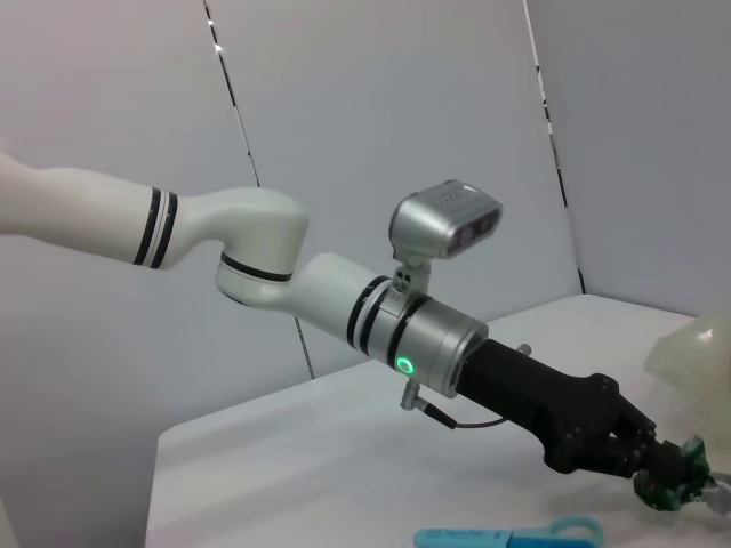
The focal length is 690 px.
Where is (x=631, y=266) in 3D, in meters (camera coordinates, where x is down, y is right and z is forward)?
(-0.011, 0.317, 0.856)

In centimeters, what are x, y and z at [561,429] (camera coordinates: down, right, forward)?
(9.1, 11.0, 40.8)

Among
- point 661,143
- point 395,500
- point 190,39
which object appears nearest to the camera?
point 395,500

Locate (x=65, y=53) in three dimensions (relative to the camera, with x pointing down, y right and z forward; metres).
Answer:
(-0.258, -0.355, 0.807)

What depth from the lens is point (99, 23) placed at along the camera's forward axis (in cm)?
81.2

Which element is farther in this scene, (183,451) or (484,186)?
(484,186)

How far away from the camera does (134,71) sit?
2.713 ft

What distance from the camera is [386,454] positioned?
24.28 inches

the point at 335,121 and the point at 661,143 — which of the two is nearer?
the point at 661,143

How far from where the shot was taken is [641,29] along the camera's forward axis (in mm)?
715

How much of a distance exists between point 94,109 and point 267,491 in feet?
1.644

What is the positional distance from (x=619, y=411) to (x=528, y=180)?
22.62 inches

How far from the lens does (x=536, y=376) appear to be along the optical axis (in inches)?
17.16

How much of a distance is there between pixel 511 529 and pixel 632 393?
0.719 feet

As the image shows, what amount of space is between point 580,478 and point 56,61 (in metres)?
0.717

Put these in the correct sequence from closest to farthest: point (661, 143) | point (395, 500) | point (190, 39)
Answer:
point (395, 500)
point (661, 143)
point (190, 39)

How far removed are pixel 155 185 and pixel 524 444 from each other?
0.539 metres

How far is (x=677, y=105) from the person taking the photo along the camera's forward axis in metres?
0.697

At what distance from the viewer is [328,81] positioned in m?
0.876

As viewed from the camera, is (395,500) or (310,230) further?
(310,230)

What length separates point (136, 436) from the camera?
2.881ft

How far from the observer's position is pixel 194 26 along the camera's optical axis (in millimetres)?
836

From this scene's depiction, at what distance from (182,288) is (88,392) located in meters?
0.169
